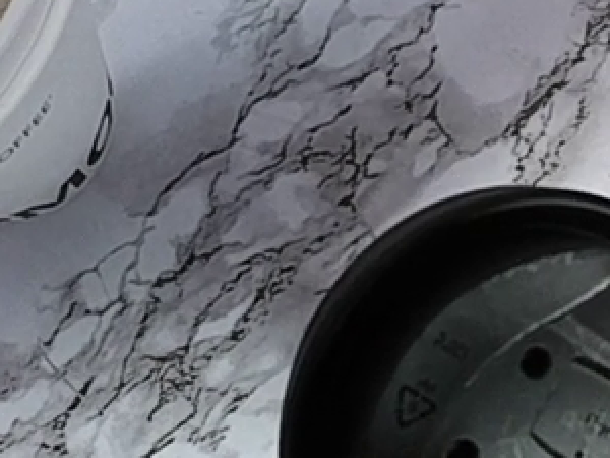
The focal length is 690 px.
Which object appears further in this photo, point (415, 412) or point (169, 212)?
point (169, 212)

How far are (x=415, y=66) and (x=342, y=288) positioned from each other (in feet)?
0.47

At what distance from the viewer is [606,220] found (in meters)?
0.10

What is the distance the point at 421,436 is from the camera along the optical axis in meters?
0.09

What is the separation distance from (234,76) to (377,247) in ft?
0.44

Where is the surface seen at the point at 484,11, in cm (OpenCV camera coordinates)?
(6.3, -7.8, 23.1)

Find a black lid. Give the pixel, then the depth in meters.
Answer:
(564,414), 0.091 meters

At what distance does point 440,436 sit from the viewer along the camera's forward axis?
0.09 metres

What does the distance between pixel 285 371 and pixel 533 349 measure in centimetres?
12.7

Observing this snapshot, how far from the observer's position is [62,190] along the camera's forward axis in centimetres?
18.4

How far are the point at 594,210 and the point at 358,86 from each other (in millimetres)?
133

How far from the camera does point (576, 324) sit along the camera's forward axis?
0.09 metres

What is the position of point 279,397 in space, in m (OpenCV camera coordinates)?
(-0.009, 0.052, 0.210)

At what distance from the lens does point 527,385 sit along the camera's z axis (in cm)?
9.1

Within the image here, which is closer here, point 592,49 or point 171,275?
point 171,275

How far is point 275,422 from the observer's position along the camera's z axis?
20.9 centimetres

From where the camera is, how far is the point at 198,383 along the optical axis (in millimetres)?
209

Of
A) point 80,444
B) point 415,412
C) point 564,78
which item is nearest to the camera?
point 415,412
